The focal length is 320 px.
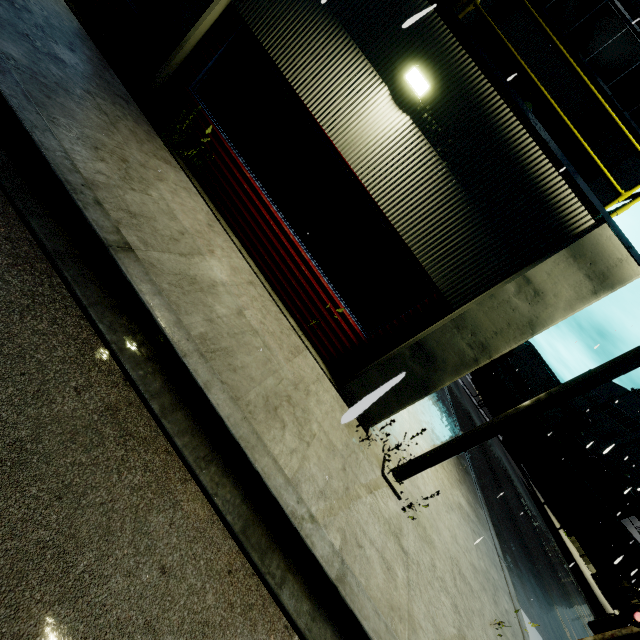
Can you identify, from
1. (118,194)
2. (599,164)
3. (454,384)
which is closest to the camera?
(118,194)

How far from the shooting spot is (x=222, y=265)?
5.07 metres

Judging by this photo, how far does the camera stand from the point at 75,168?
3521 millimetres

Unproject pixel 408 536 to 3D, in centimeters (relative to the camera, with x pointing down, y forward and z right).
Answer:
(325, 481, 133)

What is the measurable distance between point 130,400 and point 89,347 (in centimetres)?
57

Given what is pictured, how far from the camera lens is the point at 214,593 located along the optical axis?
241cm

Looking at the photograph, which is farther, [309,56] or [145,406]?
[309,56]

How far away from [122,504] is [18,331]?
4.88ft

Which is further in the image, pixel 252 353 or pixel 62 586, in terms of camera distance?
pixel 252 353

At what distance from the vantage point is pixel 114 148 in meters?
4.49

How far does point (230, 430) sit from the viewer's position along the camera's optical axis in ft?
10.3

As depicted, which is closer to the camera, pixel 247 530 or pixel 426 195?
pixel 247 530

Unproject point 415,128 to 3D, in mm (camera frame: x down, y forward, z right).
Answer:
(-3226, 5391, 1609)

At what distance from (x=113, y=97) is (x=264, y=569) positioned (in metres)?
7.19

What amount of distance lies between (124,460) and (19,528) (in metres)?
0.69

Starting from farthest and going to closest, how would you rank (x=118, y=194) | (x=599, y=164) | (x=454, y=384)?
(x=454, y=384) → (x=599, y=164) → (x=118, y=194)

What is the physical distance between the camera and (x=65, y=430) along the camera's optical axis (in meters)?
2.25

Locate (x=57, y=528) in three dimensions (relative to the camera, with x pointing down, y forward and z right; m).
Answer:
(1.25, 1.92, -1.57)

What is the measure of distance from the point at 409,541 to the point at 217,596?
3.35 meters

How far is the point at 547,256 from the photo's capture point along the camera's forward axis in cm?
498

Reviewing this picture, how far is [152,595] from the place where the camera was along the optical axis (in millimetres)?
2102

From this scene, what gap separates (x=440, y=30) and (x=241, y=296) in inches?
208

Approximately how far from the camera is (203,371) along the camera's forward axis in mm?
3283
